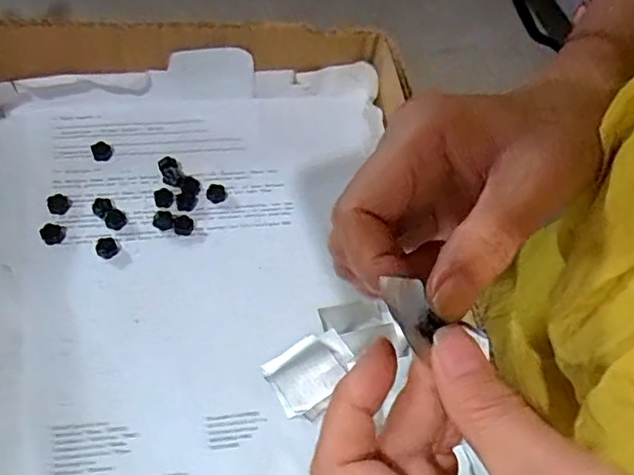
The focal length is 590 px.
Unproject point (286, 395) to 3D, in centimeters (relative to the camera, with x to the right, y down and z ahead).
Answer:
(-1.7, 8.3, 30.1)

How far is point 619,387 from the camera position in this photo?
0.617ft

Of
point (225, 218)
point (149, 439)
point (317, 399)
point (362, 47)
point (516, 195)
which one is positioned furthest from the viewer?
point (362, 47)

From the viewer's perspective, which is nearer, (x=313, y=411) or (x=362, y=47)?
(x=313, y=411)

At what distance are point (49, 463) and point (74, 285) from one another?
9.6cm

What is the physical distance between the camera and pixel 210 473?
27.0 cm

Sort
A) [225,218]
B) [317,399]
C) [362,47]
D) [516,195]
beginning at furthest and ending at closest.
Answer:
[362,47] > [225,218] > [317,399] > [516,195]

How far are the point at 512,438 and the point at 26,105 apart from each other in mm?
344

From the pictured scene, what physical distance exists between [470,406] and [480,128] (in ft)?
0.303

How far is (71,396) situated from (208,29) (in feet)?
0.743

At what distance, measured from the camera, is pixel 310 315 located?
32.9 cm

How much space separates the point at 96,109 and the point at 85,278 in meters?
0.123

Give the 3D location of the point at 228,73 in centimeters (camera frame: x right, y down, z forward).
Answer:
(-5.8, -10.3, 38.8)

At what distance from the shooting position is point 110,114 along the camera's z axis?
38.0 cm

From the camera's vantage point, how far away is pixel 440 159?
207mm

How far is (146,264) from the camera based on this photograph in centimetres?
32.5

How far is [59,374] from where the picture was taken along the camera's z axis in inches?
11.13

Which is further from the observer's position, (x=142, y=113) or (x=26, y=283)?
(x=142, y=113)

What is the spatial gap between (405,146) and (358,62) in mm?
215

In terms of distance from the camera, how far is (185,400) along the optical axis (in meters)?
0.290

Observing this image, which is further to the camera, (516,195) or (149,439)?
(149,439)

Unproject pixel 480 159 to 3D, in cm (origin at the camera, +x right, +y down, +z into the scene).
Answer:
(5.4, -2.5, 20.7)

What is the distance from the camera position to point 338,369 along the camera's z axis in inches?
12.27
